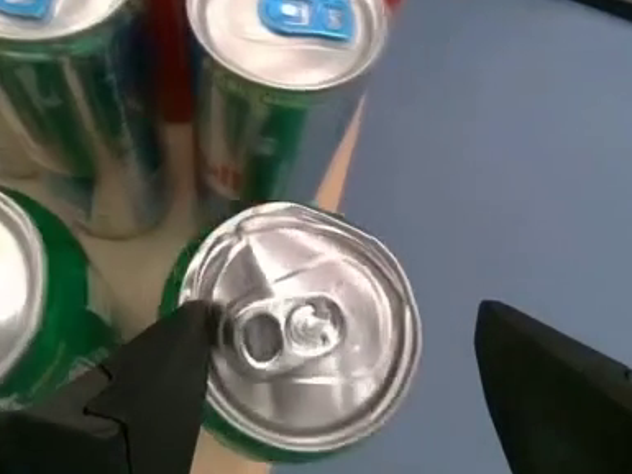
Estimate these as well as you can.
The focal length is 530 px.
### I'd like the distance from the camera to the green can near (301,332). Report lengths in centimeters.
I'd estimate 10.5 centimeters.

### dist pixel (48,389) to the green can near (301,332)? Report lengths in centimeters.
The distance is about 5.9 centimeters.

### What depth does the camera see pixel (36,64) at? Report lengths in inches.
5.0 inches.

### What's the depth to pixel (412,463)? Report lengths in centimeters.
I'd estimate 34.9 centimeters.

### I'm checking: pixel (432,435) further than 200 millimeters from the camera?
Yes

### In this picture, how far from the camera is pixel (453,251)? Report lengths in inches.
Pixel (453,251) sits about 17.1 inches away.

